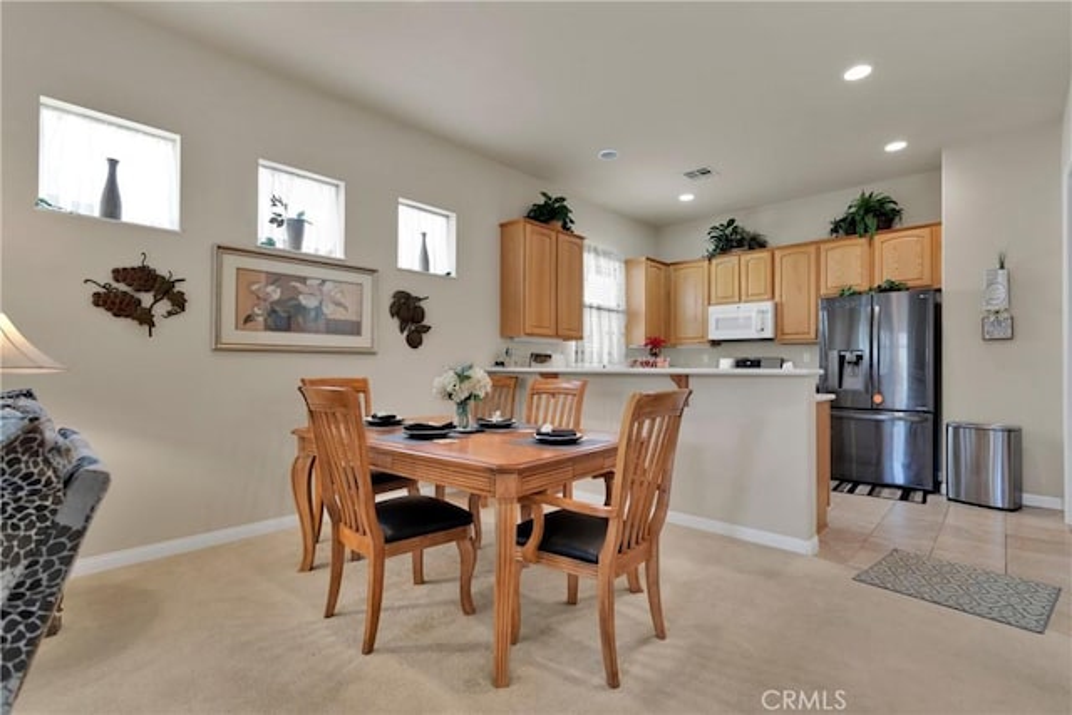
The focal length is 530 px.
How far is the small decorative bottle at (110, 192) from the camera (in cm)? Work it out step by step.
Endpoints: (114, 158), (109, 220)
Actual size ≈ 33.6 cm
Size in the image = sqrt((114 - 109)^2 + (220 - 158)^2) = 62 px
Distance from the camera = focal length * actual size / size in the image = 530 * 33.6 / 62 = 287.2 cm
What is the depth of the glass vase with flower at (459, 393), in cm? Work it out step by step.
Endpoints: (462, 365), (462, 431)
Actual size ≈ 30.7 cm
Size in the image = 431 - 365 = 66 px
Distance from the camera = focal length * actual size / size in the image = 530 * 30.7 / 66 = 246.5 cm
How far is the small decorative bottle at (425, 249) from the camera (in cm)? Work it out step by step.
Endpoints: (422, 231), (425, 272)
Actual size ≈ 34.1 cm
Size in the image = sqrt((425 - 422)^2 + (272 - 231)^2) = 41 px
Distance from the camera = focal length * actual size / size in the image = 530 * 34.1 / 41 = 440.8 cm
